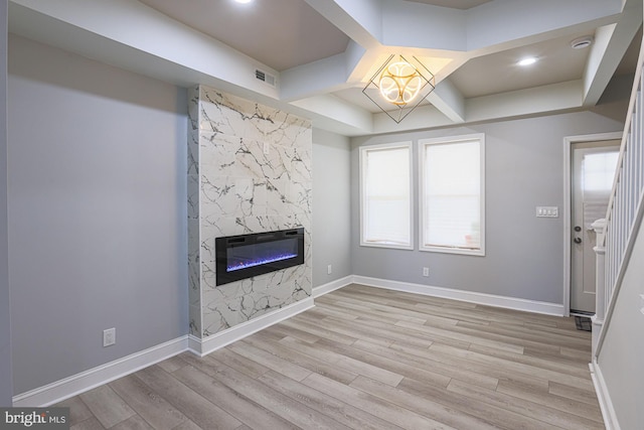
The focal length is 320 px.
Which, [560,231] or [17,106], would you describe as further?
[560,231]

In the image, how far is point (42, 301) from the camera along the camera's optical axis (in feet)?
7.35

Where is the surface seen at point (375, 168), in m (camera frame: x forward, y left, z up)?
(5.37, -0.90, 0.77)

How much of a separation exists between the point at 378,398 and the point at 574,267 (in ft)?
10.4

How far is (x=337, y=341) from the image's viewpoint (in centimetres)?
327

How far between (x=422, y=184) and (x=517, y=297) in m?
1.97

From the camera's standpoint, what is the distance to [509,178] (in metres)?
4.22

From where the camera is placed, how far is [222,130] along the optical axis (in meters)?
3.17

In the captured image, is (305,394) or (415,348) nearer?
(305,394)

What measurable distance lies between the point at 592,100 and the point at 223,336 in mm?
4564

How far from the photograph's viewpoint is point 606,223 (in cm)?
248

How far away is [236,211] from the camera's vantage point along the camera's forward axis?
3.35 metres

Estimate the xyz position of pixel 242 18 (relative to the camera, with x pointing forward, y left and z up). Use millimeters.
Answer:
(2391, 594, 1457)

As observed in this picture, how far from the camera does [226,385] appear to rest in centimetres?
250

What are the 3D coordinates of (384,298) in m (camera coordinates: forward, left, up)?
(4.67, -0.91, -1.21)

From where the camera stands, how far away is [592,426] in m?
2.01

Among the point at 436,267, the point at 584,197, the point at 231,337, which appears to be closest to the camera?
the point at 231,337

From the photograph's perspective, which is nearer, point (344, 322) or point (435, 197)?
point (344, 322)

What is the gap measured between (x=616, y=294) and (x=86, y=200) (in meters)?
3.77

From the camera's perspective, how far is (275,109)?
375 cm

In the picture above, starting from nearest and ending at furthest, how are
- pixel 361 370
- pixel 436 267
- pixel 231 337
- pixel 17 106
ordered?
pixel 17 106 → pixel 361 370 → pixel 231 337 → pixel 436 267

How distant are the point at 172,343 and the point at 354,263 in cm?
325

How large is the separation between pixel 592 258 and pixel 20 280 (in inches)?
217
